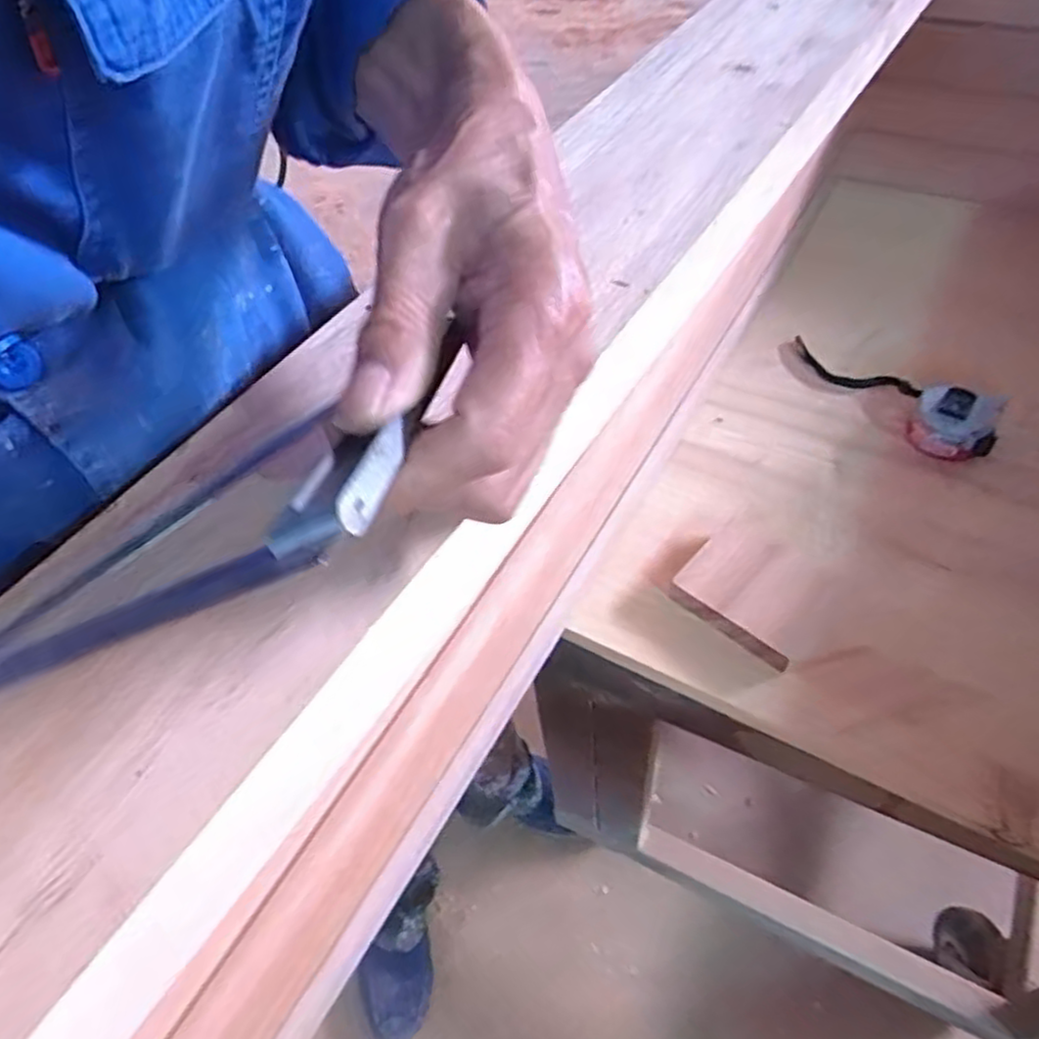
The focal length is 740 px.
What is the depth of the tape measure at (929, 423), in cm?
60.9
